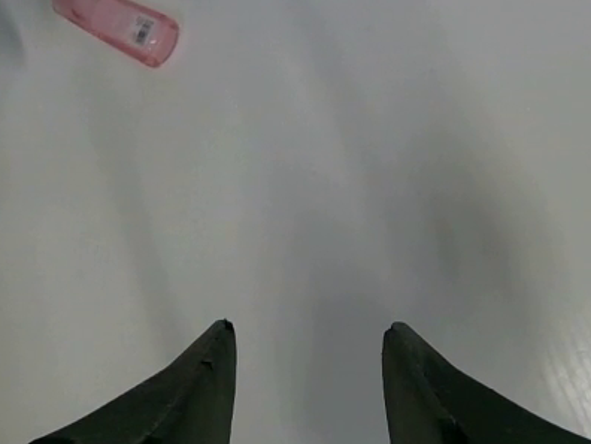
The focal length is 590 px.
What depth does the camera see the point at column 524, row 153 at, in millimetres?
242 millimetres
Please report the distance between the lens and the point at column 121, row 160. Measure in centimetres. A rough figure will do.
31 centimetres
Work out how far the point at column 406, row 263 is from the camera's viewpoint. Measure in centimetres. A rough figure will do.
25 centimetres
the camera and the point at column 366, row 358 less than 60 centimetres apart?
Yes
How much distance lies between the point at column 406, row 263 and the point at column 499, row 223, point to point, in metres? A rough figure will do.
0.04 metres
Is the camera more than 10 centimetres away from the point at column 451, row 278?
Yes
